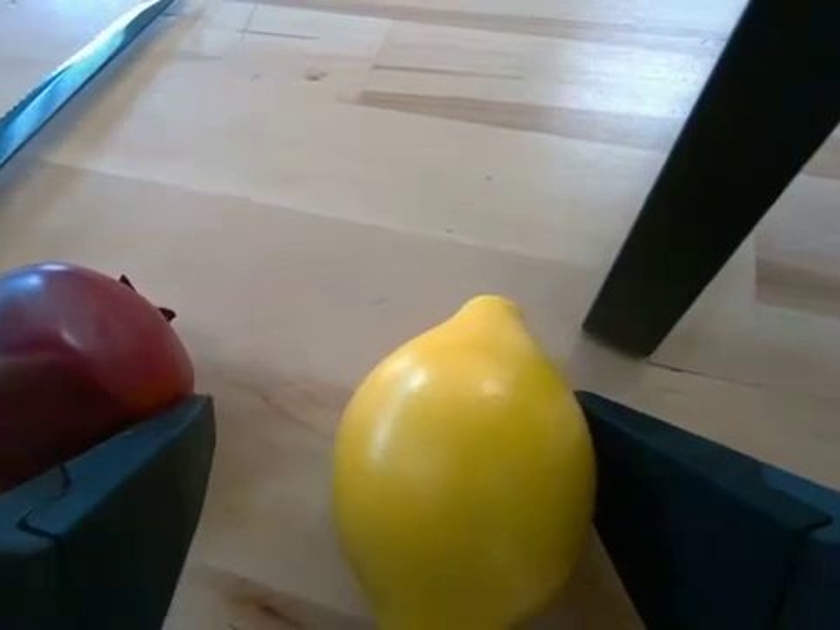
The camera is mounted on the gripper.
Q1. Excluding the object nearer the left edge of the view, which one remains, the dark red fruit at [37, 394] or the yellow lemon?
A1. the yellow lemon

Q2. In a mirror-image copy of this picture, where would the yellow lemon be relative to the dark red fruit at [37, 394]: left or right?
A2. left

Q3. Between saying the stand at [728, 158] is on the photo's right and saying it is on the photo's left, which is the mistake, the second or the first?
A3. the second

